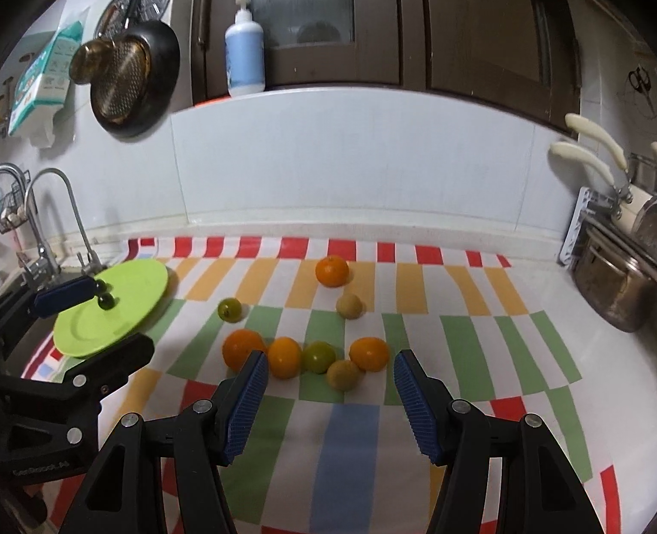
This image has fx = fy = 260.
[request] the camera and the striped cloth at pixel (349,426) less than 26 centimetres apart? True or false?
[reply] true
[request] the camera and the tan fruit at pixel (349,306) less than 40 centimetres apart? True or false?
[reply] true
[request] the camera and the spot at (460,159) less than 20 centimetres apart? True or false?
[reply] false
